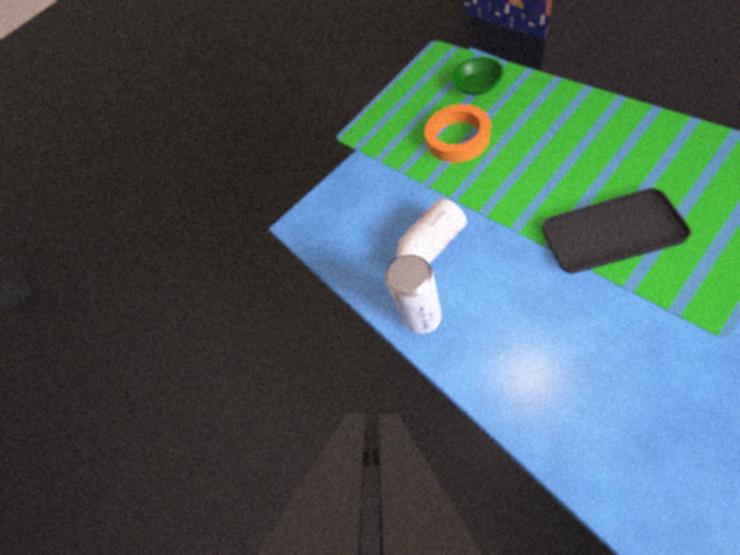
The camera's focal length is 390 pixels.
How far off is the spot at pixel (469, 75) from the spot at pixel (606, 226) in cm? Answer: 39
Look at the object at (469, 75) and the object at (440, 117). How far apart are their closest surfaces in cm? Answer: 3
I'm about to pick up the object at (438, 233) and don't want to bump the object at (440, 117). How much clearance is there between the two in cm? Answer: 10
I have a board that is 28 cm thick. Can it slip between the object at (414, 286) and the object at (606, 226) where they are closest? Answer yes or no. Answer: No.
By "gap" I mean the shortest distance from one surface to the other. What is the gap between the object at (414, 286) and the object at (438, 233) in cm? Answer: 3
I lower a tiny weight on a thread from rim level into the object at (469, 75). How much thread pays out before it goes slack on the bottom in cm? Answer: 2
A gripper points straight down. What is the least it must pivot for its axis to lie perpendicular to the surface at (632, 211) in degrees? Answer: 0
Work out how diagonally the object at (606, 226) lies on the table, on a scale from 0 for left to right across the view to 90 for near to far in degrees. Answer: 11
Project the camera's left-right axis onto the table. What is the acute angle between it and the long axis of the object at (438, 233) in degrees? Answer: 46
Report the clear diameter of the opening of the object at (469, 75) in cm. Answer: 8
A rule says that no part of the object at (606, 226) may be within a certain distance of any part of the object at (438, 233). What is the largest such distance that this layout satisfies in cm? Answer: 11
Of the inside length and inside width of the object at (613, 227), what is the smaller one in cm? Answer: 8
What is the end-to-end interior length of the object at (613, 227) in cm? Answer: 16
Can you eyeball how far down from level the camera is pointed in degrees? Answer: 60
